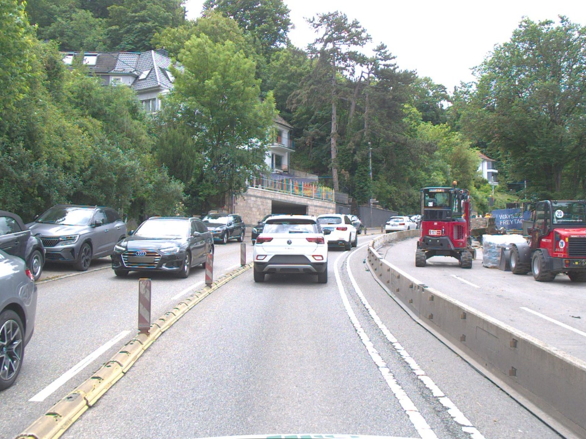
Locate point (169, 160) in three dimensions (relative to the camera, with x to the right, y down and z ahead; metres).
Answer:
(-6.55, -2.96, 31.19)

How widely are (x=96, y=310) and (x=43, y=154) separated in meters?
9.77

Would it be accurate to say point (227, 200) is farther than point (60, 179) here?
Yes

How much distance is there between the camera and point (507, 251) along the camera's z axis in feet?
59.6

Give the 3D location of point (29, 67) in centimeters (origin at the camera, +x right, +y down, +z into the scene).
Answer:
(-748, -410, 1660)

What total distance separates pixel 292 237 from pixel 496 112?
28843mm

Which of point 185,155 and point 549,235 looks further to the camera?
point 185,155

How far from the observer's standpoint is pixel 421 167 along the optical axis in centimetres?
7849

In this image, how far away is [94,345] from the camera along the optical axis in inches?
274

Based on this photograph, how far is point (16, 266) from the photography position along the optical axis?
549 cm

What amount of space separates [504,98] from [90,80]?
2683 cm

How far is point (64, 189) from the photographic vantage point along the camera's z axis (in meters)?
20.0

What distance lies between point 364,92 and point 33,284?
2253 inches

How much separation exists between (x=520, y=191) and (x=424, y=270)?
25.7 metres

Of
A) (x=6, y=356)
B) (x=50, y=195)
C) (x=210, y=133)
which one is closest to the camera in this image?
(x=6, y=356)

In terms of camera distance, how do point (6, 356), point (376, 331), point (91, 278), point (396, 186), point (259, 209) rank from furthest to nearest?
point (396, 186), point (259, 209), point (91, 278), point (376, 331), point (6, 356)

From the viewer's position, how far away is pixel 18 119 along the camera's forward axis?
57.8 feet

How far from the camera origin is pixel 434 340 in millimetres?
7617

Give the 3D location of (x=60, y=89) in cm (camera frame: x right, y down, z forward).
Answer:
(-996, -531, 2516)

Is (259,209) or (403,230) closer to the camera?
(403,230)

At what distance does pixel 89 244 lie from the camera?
51.1 ft

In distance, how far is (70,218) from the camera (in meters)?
17.1

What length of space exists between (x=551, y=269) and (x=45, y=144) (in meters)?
14.6
